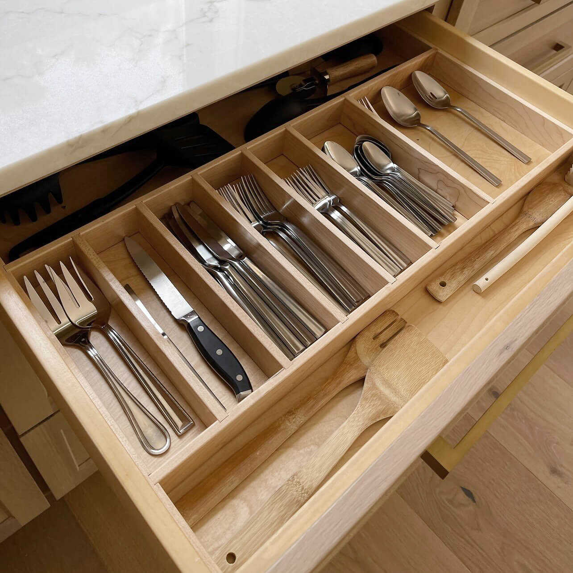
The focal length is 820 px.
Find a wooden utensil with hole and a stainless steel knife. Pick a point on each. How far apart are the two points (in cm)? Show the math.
Wooden utensil with hole: pixel (290, 420), depth ≈ 78.2 cm
Stainless steel knife: pixel (193, 324), depth ≈ 80.3 cm
Difference across the image ≈ 13.2 cm
Depth difference = 80.3 − 78.2 = 2.1 cm
Straight-line distance = √(difference across the image² + depth difference²) = √(13.2² + 2.1²) = 13.4 cm
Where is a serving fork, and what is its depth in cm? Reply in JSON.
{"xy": [80, 339], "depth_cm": 78.4}
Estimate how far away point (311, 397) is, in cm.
79.8
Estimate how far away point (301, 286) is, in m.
0.810
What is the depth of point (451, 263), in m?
0.909
